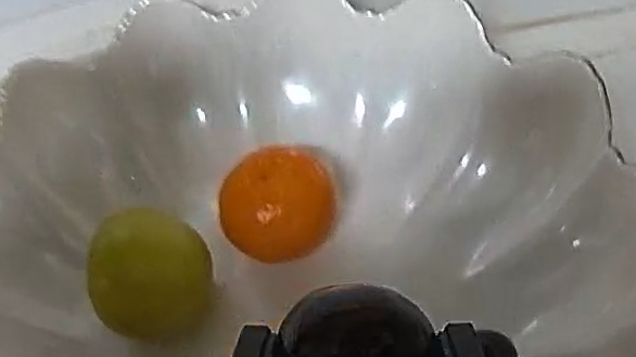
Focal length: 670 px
If one person said the yellow-green fruit seen at column 150, row 267 is left of the orange fruit seen at column 277, row 198 and another said the orange fruit seen at column 277, row 198 is left of the yellow-green fruit seen at column 150, row 267, which claim would be wrong, the first claim or the second claim?
a. the second claim
b. the first claim
Answer:
a. the second claim
If a strip of tape covers one side edge of the picture far enough to hide the yellow-green fruit seen at column 150, row 267 but not the orange fruit seen at column 277, row 198, which edge is it on: right or left?
a. right
b. left
Answer:
b. left
If this photo were printed on thin paper, held up to a light and viewed from the back, on which side would the white scalloped bowl seen at column 487, row 198 be: left or right?
a. left
b. right
Answer:
a. left
In a NumPy image array indexed as img[row, col] with row 0 at the top, is the row index of the orange fruit seen at column 277, row 198 smaller than that of the yellow-green fruit seen at column 150, row 267?
a. no
b. yes
Answer:
b. yes
